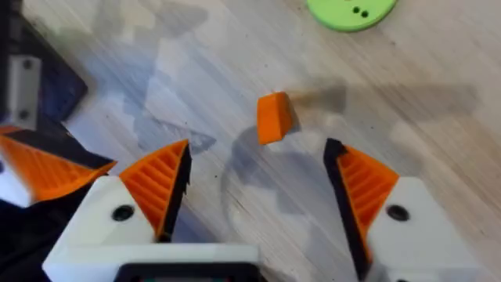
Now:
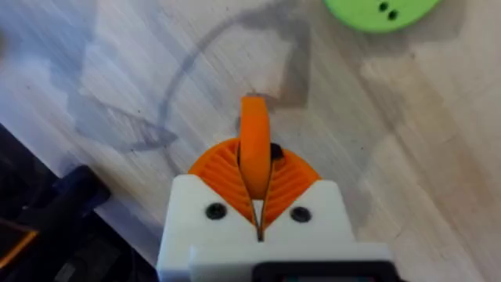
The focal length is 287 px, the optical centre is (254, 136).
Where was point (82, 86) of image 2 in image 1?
[145, 109]
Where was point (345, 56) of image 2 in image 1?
[339, 53]
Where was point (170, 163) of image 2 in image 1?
[211, 164]
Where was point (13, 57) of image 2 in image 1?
[100, 96]
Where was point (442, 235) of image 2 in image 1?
[473, 208]
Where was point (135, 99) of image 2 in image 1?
[183, 113]
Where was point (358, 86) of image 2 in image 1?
[354, 75]
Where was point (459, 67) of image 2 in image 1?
[434, 46]
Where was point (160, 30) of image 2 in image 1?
[200, 58]
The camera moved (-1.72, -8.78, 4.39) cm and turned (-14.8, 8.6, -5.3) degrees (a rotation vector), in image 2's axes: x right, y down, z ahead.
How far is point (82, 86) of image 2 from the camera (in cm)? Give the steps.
In image 1: (145, 109)
Lens distortion: small
Without the rotation = (145, 109) rotated by (14.8, -8.6, 5.3) degrees = (90, 11)
Shift in y = 11 - 86 = -75 px
Pixels from centre = 11 - 136 = -125 px
Depth = (focal length · move down - pixels from centre · move ahead) / shift = (287 · (-8.78) - (-125) · 4.39) / (-75) = (-2519.86 - (-548.75)) / (-75) = -1971.11 / (-75) = 26.3 cm
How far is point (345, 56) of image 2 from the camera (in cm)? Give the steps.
In image 1: (339, 53)
Lens distortion: small
Without the rotation = (339, 53) rotated by (14.8, -8.6, 5.3) degrees = (312, -24)
Shift in y = -24 - 56 = -80 px
Pixels from centre = -24 - 136 = -160 px
Depth = (focal length · move down - pixels from centre · move ahead) / shift = (287 · (-8.78) - (-160) · 4.39) / (-80) = (-2519.86 - (-702.4)) / (-80) = -1817.46 / (-80) = 22.7 cm
